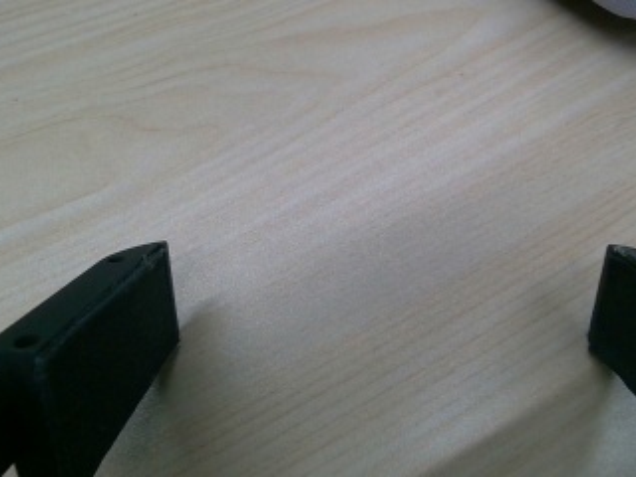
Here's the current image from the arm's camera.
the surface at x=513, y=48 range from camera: 5.4 inches
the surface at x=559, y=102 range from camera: 5.0 inches
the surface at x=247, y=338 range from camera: 4.0 inches
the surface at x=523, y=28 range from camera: 5.6 inches
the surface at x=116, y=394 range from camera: 2.7 inches
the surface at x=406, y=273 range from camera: 4.2 inches
